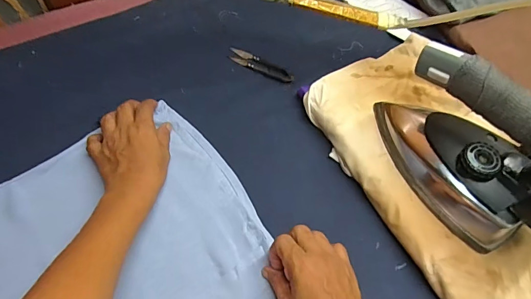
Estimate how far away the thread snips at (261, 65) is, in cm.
51.9
